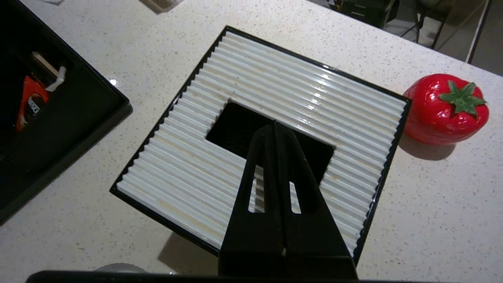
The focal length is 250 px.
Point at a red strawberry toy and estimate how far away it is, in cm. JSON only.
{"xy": [445, 107], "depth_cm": 25.5}
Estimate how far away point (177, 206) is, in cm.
13.4
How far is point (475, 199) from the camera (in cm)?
28.0
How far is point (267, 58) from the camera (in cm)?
16.7
